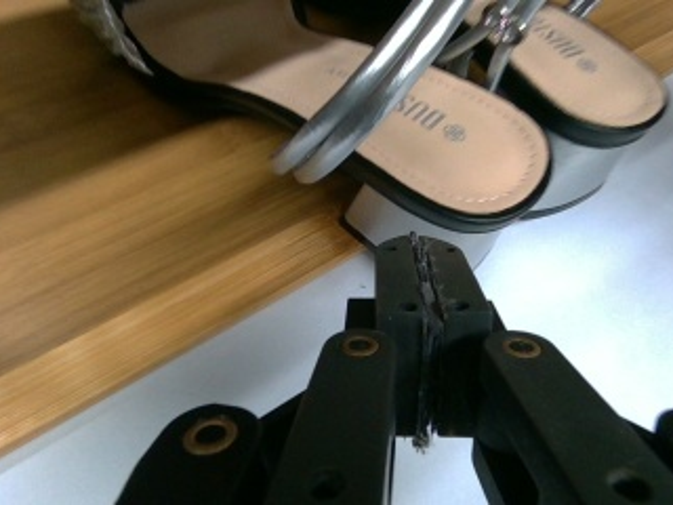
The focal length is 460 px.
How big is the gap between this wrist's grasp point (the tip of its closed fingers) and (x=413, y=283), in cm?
2.5

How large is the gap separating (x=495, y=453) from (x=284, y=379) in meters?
0.101

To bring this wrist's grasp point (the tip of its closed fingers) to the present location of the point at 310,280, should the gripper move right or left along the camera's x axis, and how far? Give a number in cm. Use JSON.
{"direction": "left", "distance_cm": 2.9}

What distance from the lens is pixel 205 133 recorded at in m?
0.196

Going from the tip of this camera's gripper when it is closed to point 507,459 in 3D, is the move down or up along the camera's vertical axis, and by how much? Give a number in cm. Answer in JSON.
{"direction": "down", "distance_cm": 2.5}

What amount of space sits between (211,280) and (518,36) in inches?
5.15

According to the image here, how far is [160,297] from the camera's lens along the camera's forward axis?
16.1 cm

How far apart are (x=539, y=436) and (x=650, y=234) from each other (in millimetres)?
193

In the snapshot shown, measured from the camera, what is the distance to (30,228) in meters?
0.172

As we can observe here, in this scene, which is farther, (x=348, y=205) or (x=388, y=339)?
(x=348, y=205)

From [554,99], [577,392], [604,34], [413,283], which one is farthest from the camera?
[604,34]

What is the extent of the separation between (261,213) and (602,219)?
0.153 meters

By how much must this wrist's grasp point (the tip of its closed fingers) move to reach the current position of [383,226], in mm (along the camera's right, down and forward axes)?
(-3, -16, 42)

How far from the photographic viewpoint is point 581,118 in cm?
14.0

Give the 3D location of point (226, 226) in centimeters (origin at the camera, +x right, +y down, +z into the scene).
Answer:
(-4.2, -1.0, 17.9)

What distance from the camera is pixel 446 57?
0.495ft

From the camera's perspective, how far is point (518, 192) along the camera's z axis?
12.5 centimetres

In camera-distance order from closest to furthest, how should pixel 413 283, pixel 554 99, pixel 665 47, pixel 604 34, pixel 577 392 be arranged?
pixel 577 392 → pixel 413 283 → pixel 554 99 → pixel 604 34 → pixel 665 47

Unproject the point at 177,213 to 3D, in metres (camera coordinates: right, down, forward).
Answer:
(-0.060, -0.015, 0.180)

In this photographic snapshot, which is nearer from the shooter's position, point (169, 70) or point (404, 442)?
point (404, 442)

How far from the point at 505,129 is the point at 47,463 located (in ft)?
0.571

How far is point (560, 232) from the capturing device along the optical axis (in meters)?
0.196

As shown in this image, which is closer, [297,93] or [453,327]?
[453,327]

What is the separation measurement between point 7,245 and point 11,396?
55 mm

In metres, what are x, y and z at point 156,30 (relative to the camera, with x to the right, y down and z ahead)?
(-0.073, -0.090, 0.192)

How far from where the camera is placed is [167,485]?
5.2 cm

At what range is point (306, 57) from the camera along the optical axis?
6.50 inches
